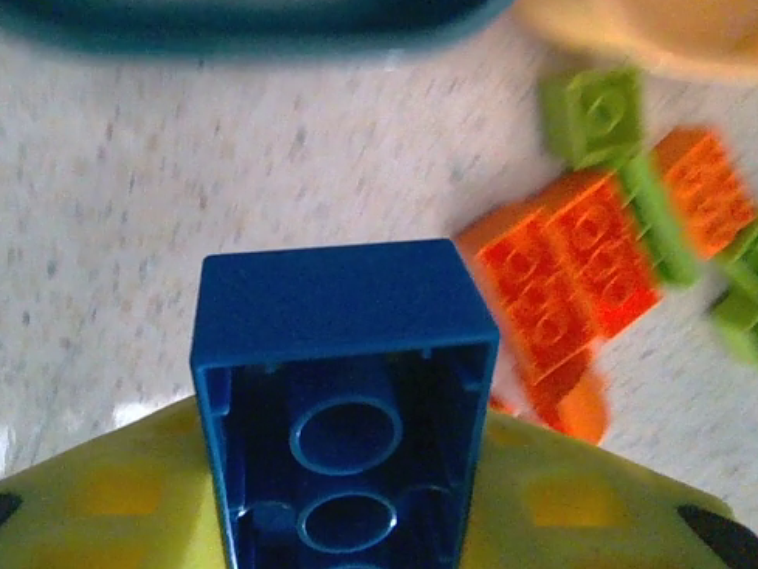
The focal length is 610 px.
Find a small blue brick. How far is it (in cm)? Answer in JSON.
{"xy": [340, 501], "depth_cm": 8.3}
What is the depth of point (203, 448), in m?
0.07
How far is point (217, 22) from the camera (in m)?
0.20
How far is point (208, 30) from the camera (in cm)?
19.4
